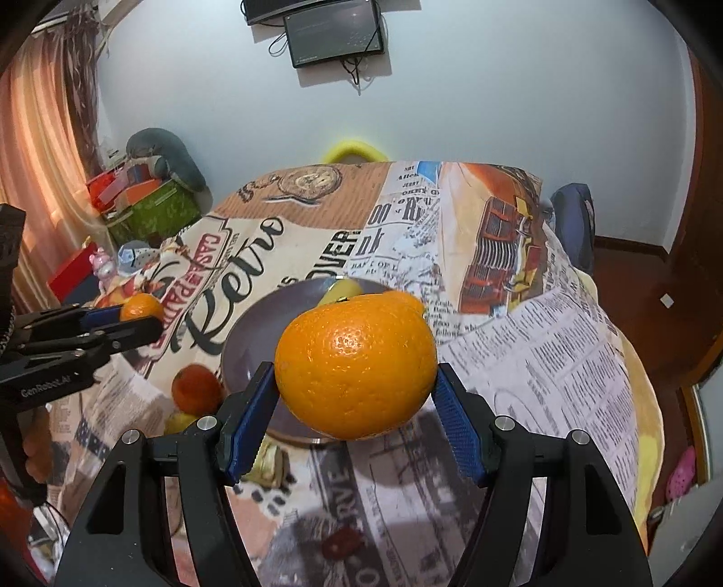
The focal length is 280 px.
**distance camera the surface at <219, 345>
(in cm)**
27.9 cm from the camera.

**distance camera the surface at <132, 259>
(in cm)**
58.2 cm from the camera.

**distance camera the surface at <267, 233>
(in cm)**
42.6 cm from the camera.

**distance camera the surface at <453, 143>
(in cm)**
105.1 cm from the camera.

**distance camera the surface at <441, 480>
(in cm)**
15.8 cm from the camera.

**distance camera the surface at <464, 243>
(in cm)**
33.4 cm from the camera.

